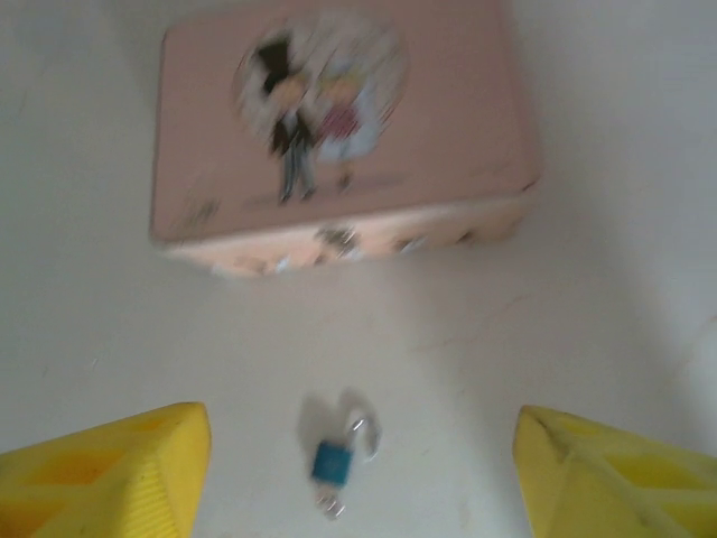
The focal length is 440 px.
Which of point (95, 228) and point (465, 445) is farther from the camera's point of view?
point (95, 228)

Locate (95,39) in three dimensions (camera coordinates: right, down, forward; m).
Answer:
(-0.280, -0.246, 0.468)

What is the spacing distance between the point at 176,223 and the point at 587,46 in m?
0.337

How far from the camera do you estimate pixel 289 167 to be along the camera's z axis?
0.909ft

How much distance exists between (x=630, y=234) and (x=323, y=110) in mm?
225

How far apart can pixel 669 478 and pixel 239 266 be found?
0.974ft

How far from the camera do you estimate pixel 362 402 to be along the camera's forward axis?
315 mm

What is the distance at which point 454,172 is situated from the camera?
250 millimetres

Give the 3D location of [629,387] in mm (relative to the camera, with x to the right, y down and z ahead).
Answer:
(175, 76, 279)

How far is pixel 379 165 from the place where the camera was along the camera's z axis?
26.3cm

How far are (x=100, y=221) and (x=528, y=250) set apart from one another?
1.229 feet

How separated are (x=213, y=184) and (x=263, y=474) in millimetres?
209

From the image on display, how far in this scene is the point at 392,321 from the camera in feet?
1.063

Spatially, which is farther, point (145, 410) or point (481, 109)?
point (145, 410)

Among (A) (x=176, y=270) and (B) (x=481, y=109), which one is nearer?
(B) (x=481, y=109)

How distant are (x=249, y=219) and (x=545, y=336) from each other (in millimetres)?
211

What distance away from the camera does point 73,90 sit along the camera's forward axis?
18.02 inches

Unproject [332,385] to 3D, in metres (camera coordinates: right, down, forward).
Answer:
(-0.018, 0.085, 0.323)

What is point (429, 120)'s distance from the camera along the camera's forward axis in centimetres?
26.2

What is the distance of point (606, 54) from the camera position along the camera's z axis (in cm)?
33.7

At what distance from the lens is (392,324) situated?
0.323m
